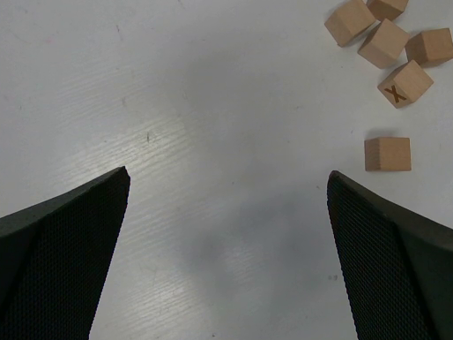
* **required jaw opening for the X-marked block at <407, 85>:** 3.9 cm
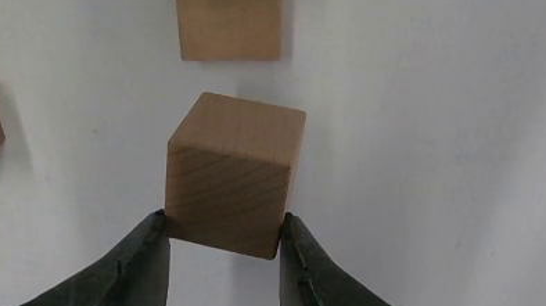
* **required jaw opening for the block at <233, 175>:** 3.0 cm
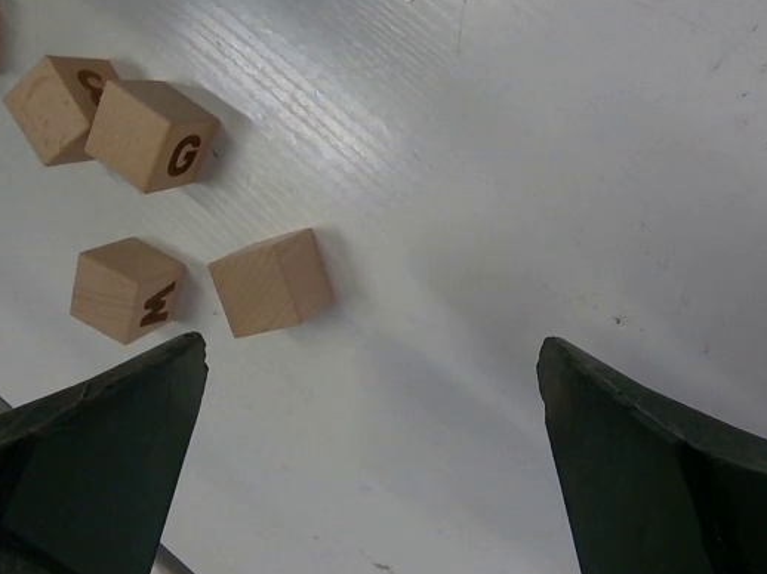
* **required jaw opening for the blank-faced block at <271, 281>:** 4.0 cm
